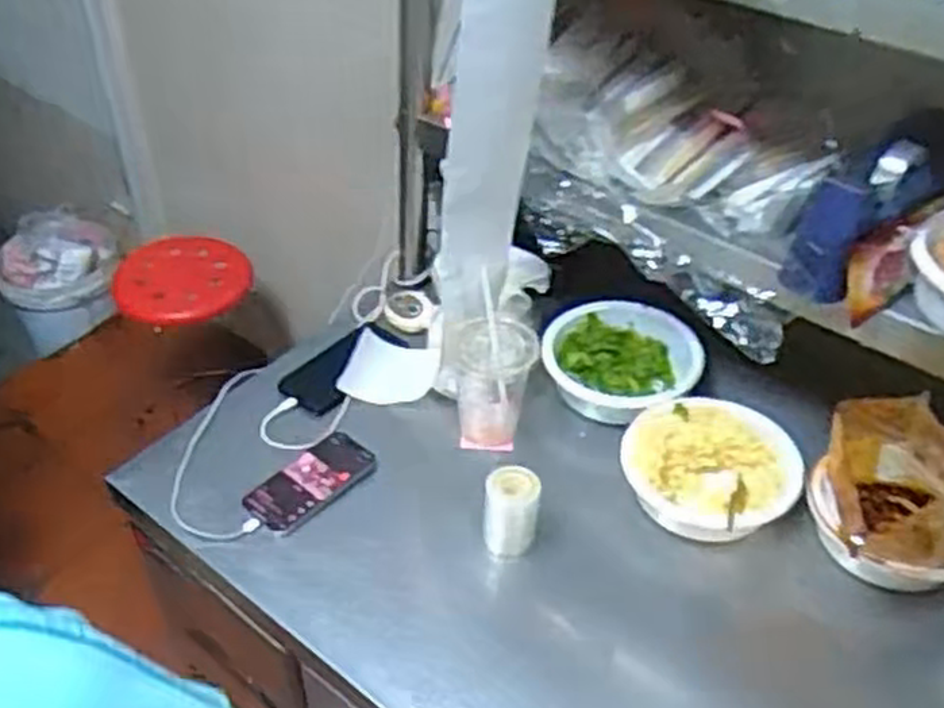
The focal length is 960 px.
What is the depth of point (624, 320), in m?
1.072
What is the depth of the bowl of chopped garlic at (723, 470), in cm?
99.9
